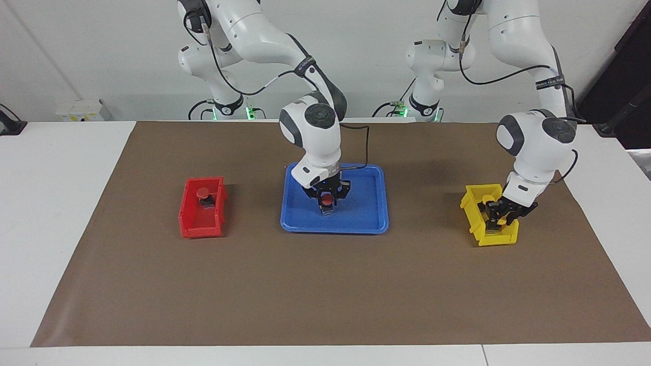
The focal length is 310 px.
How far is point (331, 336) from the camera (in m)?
0.792
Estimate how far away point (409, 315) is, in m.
0.829
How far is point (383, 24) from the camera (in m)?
1.563
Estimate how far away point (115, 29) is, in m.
1.533
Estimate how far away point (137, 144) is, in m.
1.156
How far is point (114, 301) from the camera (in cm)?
83.9
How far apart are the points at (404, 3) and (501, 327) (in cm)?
140.6
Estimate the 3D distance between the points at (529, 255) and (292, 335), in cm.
73.1
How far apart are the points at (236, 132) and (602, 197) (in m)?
1.325
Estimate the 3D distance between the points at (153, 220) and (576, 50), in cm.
224.1
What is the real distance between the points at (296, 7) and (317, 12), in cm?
10.2
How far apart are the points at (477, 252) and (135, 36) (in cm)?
180.6
